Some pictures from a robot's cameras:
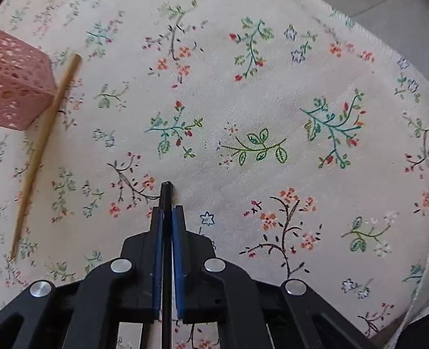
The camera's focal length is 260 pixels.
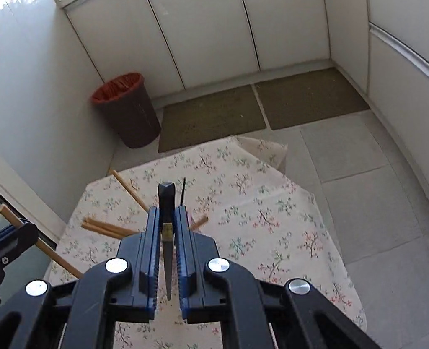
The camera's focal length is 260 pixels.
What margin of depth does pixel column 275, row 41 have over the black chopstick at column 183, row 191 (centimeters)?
51.4

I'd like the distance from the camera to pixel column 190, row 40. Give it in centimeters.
109.3

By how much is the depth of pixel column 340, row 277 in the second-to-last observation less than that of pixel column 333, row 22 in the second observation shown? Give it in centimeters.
81.8

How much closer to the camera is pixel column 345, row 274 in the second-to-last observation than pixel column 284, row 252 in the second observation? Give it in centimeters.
31.3

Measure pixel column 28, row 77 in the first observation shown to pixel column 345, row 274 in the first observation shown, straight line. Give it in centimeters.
30.3

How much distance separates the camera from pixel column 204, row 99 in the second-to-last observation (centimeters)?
17.8

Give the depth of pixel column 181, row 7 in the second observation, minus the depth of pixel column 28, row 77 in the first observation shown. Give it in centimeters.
78.4

